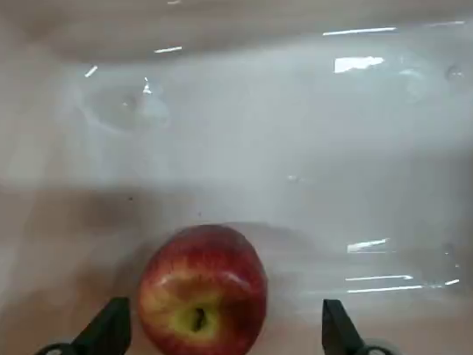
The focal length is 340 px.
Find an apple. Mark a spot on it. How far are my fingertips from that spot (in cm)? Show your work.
Where the fingertips would meet: at (228, 305), depth ≈ 15.6 cm
Apple: at (203, 286), depth ≈ 17.3 cm
Ahead = object depth − fingertip depth = 17.3 − 15.6 = 1.7 cm
Right of the fingertips ≈ -1.4 cm
Down from the fingertips ≈ -0.4 cm
Distance = √(ahead² + right² + down²) = √(1.7² + (-1.4)² + (-0.4)²) = 2.2 cm
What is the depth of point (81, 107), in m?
0.220
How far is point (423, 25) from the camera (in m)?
0.201
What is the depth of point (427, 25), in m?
0.201
